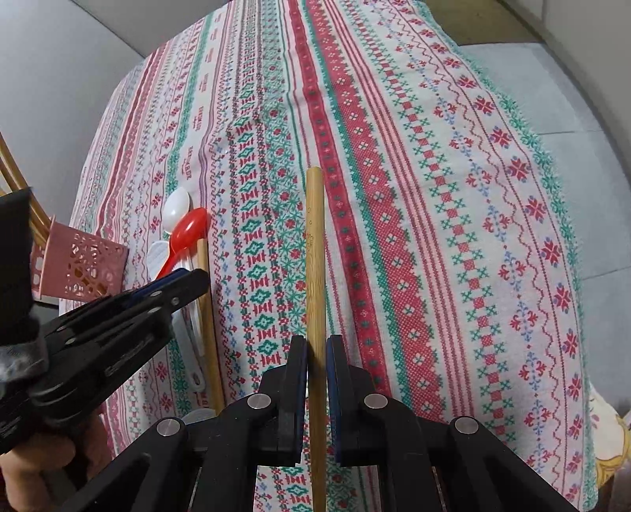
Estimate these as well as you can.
the camera and the point at [156, 77] more than 8 inches apart? Write 1 for yes and 0 for no.
1

Tell me how far into the scene the point at [510, 73] sits, measured from the camera. Use a full sentence.
Relative to the camera, the point at [510, 73] sits at a depth of 18.1 inches.

i need the depth for the point at [257, 60]
Use a full sentence.
The camera sees the point at [257, 60] at a depth of 10.7 inches.

Report the depth value at the point at [142, 196]. Use a full sentence.
The depth of the point at [142, 196] is 11.1 inches.

